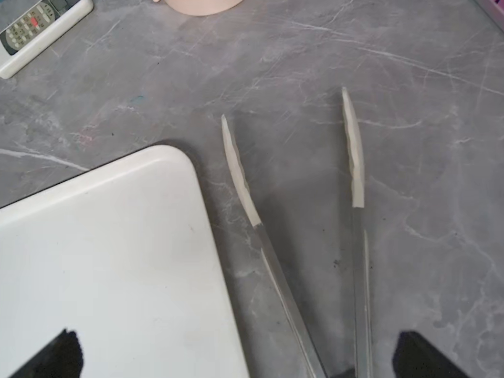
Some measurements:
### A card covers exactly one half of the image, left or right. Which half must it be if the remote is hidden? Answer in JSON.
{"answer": "left"}

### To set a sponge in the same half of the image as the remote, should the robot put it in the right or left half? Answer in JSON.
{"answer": "left"}

